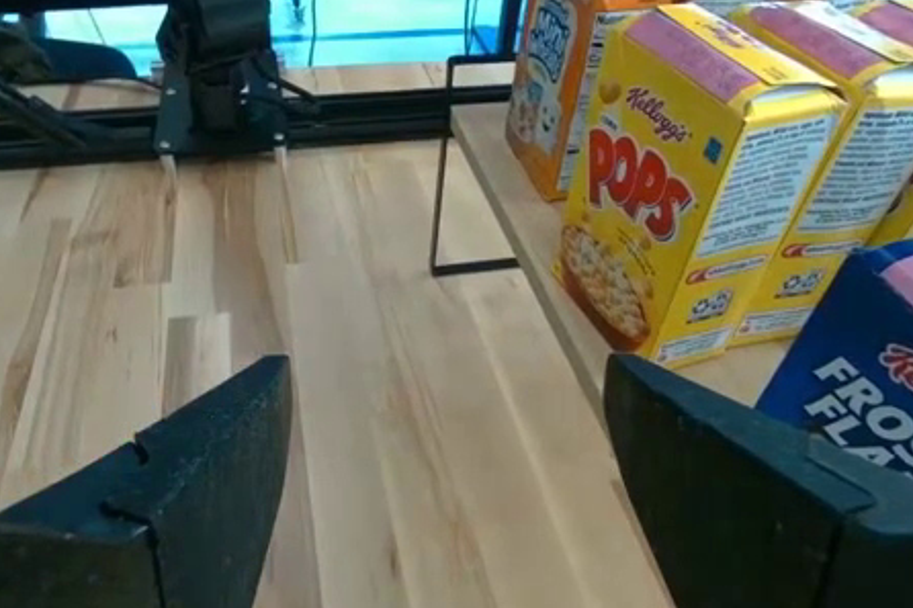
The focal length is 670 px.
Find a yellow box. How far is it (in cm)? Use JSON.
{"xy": [715, 113], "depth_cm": 20.2}
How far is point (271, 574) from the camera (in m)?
0.352
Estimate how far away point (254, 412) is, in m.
0.086
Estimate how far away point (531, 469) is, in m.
0.406
